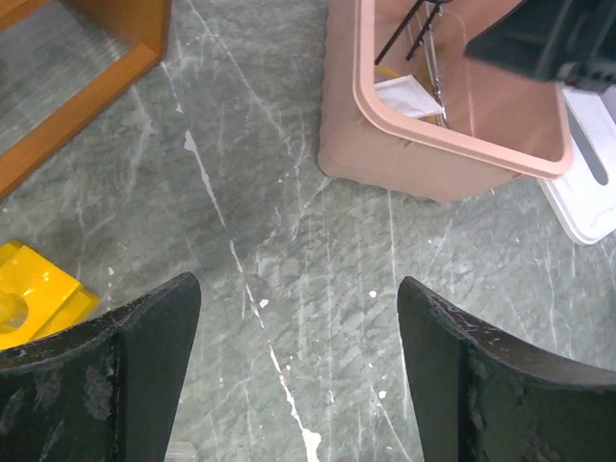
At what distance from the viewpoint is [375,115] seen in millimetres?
293

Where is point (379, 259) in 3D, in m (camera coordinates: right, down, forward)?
(0.074, 0.029, 0.429)

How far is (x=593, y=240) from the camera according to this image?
1.807 feet

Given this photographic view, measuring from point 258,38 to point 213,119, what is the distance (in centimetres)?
11.8

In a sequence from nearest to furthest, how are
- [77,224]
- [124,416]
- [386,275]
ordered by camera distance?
1. [124,416]
2. [77,224]
3. [386,275]

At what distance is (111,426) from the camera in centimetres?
8.5

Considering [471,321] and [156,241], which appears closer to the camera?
[471,321]

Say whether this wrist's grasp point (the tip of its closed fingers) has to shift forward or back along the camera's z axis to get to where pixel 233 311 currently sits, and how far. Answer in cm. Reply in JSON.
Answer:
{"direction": "forward", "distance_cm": 21.2}

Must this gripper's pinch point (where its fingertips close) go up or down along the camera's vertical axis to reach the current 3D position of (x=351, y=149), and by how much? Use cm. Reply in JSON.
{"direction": "up", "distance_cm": 8.9}

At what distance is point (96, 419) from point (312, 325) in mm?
311

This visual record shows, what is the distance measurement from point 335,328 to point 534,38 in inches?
11.13

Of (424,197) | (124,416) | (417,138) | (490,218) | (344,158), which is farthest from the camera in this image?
(490,218)

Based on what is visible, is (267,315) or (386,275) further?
(386,275)

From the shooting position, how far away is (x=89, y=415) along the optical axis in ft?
0.25

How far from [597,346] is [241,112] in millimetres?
512

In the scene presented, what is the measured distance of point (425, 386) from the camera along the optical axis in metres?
0.11

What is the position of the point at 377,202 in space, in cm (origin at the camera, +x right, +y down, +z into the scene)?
(7.6, -3.1, 44.9)

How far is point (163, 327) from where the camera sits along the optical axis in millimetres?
114

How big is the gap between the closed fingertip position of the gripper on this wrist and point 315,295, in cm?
24.8

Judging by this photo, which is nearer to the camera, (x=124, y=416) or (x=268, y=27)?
(x=124, y=416)

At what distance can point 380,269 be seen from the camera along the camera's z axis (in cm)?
42.7

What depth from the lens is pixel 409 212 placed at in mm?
462

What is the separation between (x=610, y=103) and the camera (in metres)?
0.65

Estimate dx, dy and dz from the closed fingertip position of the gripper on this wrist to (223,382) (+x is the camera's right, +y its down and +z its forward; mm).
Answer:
(-66, 107, 193)

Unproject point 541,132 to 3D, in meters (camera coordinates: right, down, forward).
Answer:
(0.221, -0.093, 0.387)

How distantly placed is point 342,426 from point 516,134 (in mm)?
330

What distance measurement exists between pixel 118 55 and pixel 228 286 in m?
0.24
